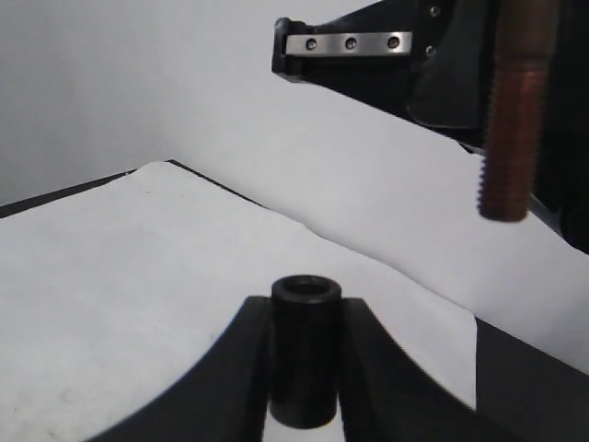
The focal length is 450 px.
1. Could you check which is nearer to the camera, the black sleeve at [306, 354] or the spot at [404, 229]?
The black sleeve at [306, 354].
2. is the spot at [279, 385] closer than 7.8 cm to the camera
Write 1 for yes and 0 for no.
0
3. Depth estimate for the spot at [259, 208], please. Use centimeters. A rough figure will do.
79 cm.
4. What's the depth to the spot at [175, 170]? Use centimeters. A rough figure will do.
82 cm.
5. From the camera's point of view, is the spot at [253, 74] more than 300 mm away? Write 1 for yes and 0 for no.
1
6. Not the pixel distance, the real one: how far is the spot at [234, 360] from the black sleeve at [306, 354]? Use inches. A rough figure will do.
1 in.
